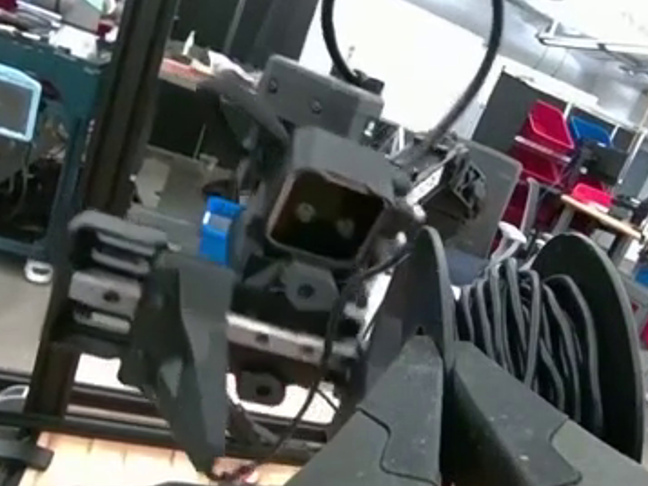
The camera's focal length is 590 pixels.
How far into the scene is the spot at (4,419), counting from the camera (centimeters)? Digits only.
63.1
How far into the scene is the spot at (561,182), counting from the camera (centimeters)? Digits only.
444.6
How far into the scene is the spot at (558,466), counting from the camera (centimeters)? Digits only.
5.9
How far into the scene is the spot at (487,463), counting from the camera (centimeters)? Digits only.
7.2
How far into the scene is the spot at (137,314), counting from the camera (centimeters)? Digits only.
21.7
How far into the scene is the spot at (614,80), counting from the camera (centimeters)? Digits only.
533.6
